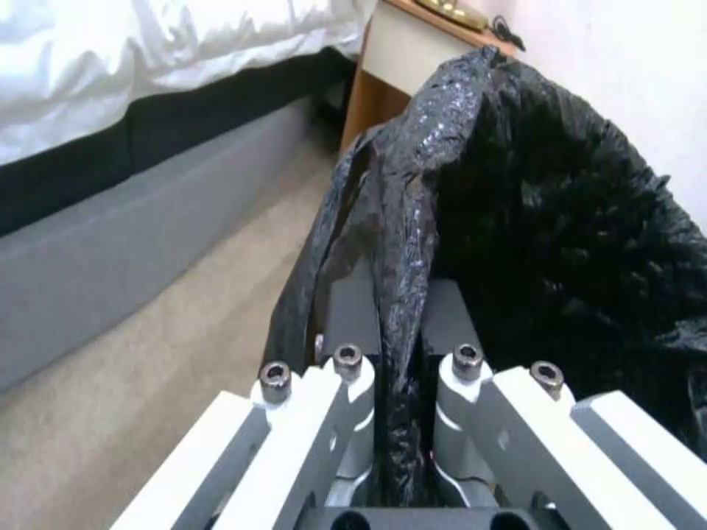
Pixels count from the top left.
Q: How far does the black liner bag at column 472, row 221 lie from the point of view of this shot? (Unit: meters)
A: 0.186 metres
Q: What distance is there between the surface at column 294, row 238 and the black liner bag at column 472, row 221? (Unit: meters)
A: 0.779 metres
Q: quick check: the surface at column 557, row 135 or the surface at column 599, row 283 closer to cam?
A: The surface at column 557, row 135
